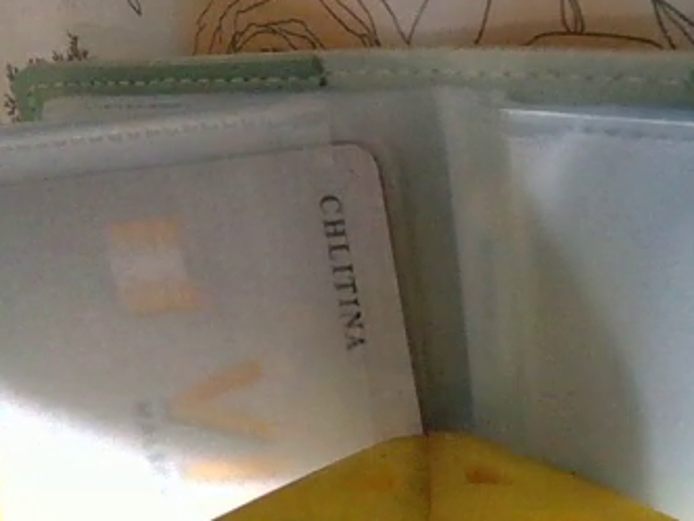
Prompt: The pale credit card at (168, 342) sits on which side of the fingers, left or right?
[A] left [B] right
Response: A

